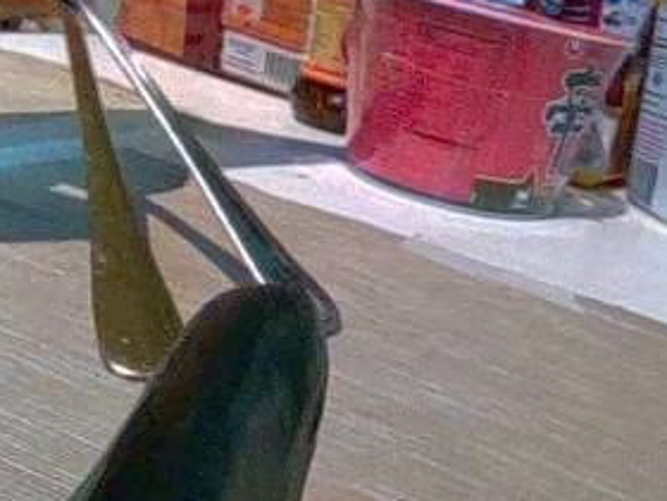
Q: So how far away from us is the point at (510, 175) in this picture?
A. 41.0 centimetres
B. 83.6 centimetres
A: A.
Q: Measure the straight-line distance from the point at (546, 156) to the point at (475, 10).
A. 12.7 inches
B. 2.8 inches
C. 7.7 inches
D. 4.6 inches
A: B.
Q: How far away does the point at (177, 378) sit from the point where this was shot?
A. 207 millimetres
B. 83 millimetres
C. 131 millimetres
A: B.
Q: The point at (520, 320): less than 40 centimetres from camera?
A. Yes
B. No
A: A.
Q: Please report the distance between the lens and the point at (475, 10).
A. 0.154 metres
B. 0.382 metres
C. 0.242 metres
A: B.
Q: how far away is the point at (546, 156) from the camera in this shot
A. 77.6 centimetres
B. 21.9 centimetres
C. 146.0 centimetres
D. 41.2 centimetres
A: D.
